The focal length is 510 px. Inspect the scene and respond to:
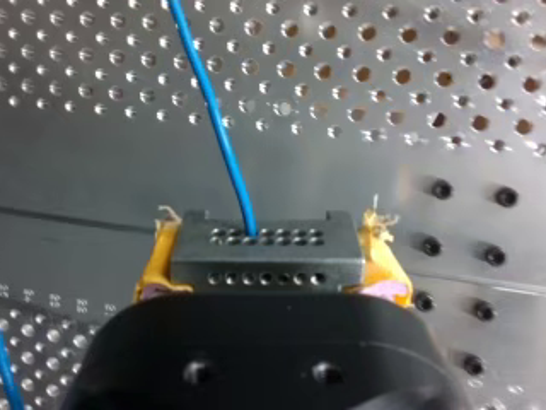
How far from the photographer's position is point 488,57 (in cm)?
25.1

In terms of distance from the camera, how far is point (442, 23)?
0.254 m

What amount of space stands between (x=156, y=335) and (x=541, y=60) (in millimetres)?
240

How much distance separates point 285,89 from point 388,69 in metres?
0.054

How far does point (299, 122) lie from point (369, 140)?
0.039m

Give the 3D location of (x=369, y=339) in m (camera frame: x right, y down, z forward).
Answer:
(0.015, 0.020, 0.077)

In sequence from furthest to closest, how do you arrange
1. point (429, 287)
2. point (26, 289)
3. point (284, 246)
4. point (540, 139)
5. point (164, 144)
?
point (26, 289)
point (164, 144)
point (429, 287)
point (540, 139)
point (284, 246)

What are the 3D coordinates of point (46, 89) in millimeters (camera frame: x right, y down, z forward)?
(-138, -70, 311)

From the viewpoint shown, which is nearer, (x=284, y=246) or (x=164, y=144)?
(x=284, y=246)

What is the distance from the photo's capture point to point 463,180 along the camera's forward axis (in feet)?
0.864

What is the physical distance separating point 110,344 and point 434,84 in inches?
8.89

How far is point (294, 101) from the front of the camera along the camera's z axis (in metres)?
0.277

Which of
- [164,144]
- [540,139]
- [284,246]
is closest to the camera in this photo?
[284,246]

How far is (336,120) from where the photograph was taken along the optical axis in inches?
10.76

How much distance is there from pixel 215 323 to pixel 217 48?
8.99 inches

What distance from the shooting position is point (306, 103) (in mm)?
276

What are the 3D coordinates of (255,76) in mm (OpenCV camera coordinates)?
(-10, -70, 279)

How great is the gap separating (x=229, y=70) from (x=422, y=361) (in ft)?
0.763

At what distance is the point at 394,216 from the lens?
10.79 inches

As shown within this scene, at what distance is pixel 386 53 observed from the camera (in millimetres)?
264

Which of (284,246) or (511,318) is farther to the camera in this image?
(511,318)

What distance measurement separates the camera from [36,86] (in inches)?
12.30

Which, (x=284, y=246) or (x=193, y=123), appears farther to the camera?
(x=193, y=123)
